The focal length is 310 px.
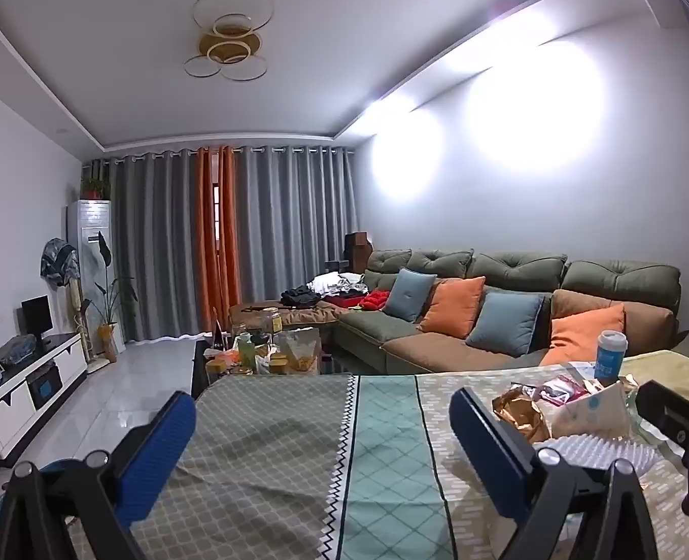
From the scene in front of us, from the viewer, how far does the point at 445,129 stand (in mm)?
2429

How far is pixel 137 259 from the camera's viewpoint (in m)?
2.985

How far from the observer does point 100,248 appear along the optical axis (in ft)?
7.875

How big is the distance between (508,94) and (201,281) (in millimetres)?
3475

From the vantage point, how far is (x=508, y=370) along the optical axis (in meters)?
0.435

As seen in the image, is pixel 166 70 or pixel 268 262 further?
pixel 268 262

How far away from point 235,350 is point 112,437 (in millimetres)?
960

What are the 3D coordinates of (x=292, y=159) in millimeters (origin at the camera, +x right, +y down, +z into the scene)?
(-625, -1499, 3643)

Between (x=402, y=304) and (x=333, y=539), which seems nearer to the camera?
(x=333, y=539)

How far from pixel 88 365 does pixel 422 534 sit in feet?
10.256

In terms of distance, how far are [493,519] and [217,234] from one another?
3639 mm

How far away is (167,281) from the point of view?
123.73 inches

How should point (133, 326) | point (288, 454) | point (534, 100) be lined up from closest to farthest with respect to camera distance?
point (288, 454)
point (534, 100)
point (133, 326)

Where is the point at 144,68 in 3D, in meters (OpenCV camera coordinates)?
(-1.362, -1.543, 1.485)

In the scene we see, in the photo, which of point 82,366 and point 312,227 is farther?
point 312,227

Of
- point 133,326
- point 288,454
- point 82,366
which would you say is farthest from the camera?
point 133,326

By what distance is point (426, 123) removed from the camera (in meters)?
2.639

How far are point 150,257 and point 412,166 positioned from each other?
298.3 centimetres

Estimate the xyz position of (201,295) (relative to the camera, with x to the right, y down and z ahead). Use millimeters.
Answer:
(-1619, 156, 3292)

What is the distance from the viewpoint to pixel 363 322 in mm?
2184

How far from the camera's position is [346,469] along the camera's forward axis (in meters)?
0.252

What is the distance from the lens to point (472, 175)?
2.211 metres

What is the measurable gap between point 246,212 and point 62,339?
8.007ft
